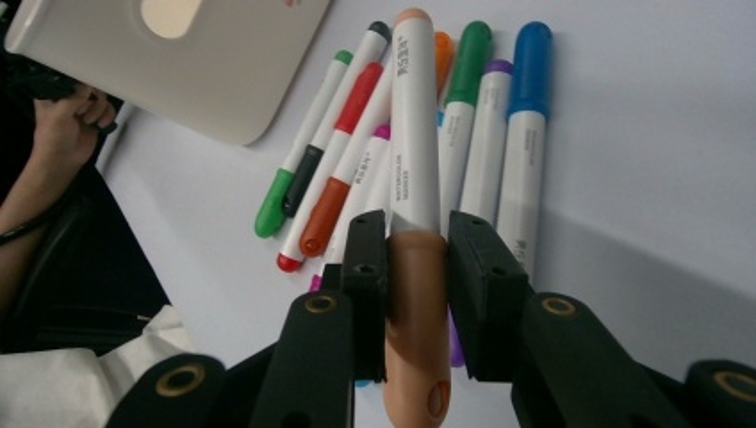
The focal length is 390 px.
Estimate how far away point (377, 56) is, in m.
0.252
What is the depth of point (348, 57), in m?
0.264
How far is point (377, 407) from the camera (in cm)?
18.0
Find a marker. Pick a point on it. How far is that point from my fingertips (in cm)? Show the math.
Where the fingertips would meet: pixel (408, 236), depth ~ 11.2 cm
Marker: pixel (271, 218), depth ~ 26.1 cm
Ahead = object depth - fingertip depth = 26.1 - 11.2 = 14.9 cm
Right of the fingertips ~ -8.0 cm
Down from the fingertips ~ -0.4 cm
Total distance = sqrt(ahead**2 + right**2 + down**2) = sqrt(14.9**2 + (-8.0)**2 + (-0.4)**2) = 16.9 cm
